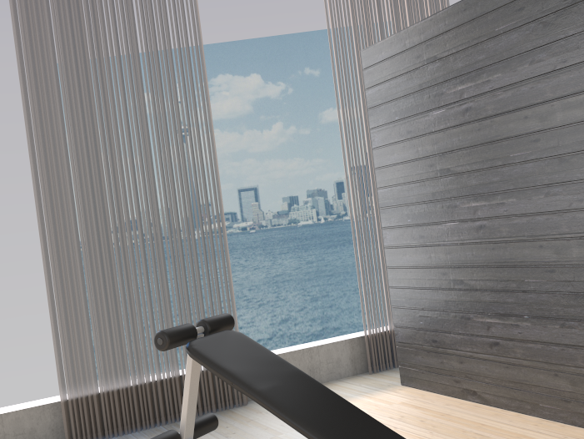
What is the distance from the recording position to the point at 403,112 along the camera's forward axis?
14.3ft

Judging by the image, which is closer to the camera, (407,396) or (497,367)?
(497,367)

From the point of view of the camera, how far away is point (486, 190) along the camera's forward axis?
12.4 feet

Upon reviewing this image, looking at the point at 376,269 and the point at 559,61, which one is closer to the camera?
the point at 559,61

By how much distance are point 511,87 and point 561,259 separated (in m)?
0.86

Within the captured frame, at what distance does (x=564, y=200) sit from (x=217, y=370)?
1733 millimetres

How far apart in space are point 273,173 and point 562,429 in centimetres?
3090

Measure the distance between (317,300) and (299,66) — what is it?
10725mm

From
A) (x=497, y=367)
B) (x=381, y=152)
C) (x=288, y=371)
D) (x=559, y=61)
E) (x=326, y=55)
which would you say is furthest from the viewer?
(x=326, y=55)

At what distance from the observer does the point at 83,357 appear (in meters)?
4.28

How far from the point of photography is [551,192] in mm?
3380

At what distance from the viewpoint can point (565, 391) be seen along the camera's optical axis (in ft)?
11.2

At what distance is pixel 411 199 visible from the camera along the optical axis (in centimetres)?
436

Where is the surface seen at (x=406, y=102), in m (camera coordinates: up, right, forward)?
(0.69, 0.67, 4.32)

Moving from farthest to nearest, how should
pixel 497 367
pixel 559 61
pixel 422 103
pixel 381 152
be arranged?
pixel 381 152 → pixel 422 103 → pixel 497 367 → pixel 559 61

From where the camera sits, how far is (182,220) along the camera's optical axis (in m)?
4.58

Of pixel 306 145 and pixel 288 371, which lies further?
pixel 306 145

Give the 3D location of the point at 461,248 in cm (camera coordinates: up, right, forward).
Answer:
(-16, 93, 400)

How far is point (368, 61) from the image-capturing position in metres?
4.62

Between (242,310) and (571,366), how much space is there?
3114 centimetres

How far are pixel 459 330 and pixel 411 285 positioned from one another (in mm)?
485

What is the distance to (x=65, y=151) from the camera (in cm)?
432

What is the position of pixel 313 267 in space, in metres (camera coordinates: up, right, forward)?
(-2.21, 1.00, 33.91)
